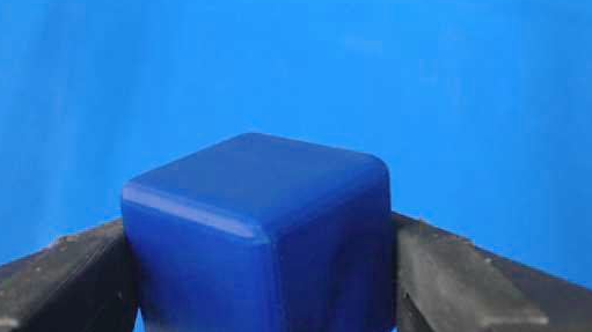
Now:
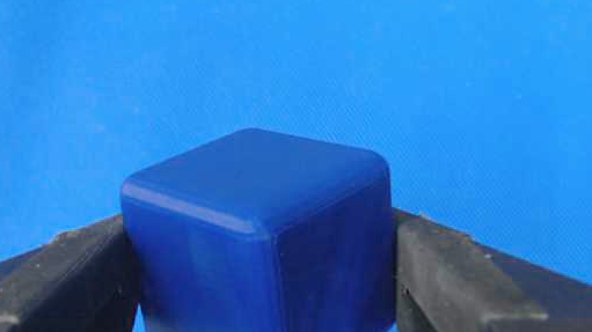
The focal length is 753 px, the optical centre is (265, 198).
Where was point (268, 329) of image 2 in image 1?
moved
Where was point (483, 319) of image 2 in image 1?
on the gripper
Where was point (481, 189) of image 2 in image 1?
hidden
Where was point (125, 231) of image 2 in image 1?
on the gripper
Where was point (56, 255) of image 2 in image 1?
on the gripper
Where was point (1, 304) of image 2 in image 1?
on the gripper
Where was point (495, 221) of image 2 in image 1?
hidden
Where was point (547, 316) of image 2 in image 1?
on the gripper
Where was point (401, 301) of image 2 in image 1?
on the gripper
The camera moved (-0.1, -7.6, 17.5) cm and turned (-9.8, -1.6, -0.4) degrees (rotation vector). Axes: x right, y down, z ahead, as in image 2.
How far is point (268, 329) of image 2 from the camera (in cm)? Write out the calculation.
In image 1: it moved, so can't triangulate
Depth by eye ≈ 11.4 cm
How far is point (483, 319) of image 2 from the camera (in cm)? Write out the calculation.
In image 1: it moves with the camera, so can't triangulate
Depth by eye ≈ 9.3 cm
